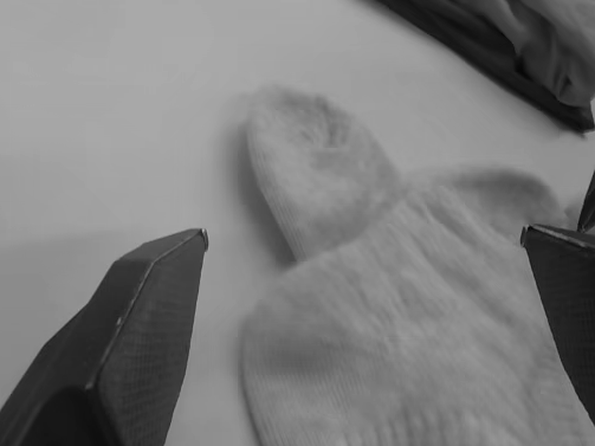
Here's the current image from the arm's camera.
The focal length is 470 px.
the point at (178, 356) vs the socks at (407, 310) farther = The socks at (407, 310).
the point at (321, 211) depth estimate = 0.165 m.
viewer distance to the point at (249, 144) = 0.170 m.
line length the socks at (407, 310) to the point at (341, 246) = 0.031 m.
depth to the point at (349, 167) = 0.188 m.
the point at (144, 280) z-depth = 0.071 m.
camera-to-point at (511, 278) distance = 0.169 m.
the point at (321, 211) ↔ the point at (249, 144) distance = 0.036 m.
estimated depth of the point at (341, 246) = 0.157 m.
